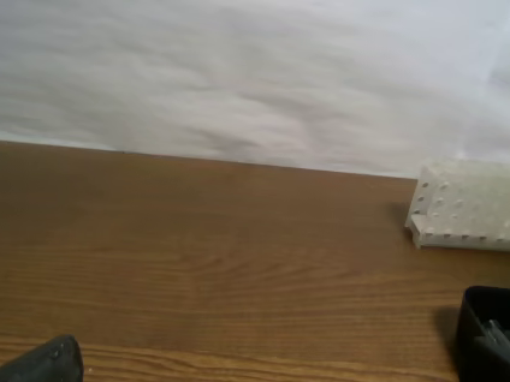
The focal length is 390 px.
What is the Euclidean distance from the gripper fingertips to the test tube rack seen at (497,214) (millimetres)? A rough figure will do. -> 447mm
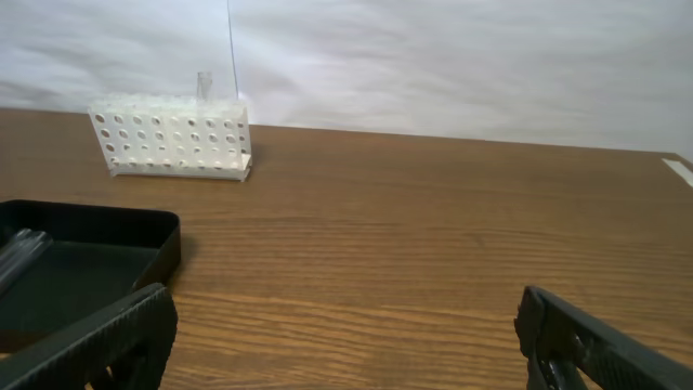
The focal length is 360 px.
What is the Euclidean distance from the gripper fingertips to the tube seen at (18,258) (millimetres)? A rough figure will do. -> 379mm
